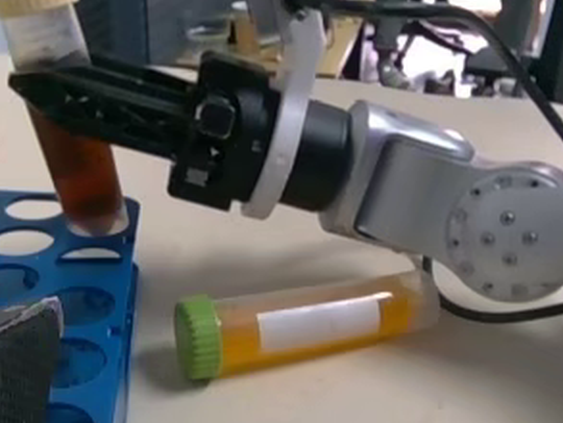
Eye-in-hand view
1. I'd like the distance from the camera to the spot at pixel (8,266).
30.5 centimeters, roughly.
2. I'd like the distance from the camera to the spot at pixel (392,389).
31.0 centimeters, roughly.
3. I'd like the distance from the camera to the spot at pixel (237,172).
31.2 centimeters, roughly.
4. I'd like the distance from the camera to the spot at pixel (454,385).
31.3 centimeters, roughly.
